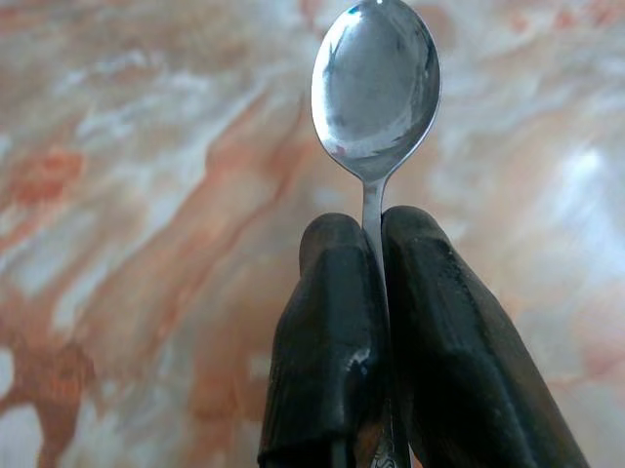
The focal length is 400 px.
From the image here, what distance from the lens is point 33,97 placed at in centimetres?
25.1

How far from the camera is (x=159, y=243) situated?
15.8 cm

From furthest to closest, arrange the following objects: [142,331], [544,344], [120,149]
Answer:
1. [120,149]
2. [142,331]
3. [544,344]

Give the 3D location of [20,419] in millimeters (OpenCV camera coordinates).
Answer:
(-89, 58, 122)

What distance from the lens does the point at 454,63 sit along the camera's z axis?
19.6 centimetres

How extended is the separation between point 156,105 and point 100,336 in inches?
5.43

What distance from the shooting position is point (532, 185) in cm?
14.3

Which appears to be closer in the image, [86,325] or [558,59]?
[86,325]

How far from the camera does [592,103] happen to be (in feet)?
0.54

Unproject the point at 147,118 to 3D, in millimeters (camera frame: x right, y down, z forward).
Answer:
(-89, -61, 216)

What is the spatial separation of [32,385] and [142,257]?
5.3 cm

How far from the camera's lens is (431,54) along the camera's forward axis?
0.357 ft

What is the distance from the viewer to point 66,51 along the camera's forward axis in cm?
28.5

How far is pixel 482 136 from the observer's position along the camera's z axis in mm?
163

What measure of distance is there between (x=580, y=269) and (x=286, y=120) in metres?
0.14

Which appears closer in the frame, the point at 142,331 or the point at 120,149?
the point at 142,331

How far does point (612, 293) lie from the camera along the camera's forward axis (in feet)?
0.37

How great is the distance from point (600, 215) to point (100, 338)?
17.3 centimetres

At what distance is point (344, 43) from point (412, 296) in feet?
0.26

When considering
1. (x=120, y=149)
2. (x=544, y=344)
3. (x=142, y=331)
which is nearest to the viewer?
(x=544, y=344)

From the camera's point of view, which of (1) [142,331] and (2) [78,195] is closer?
(1) [142,331]

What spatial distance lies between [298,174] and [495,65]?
4.37 inches

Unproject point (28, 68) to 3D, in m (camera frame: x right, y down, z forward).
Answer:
(-0.198, -0.113, 0.277)
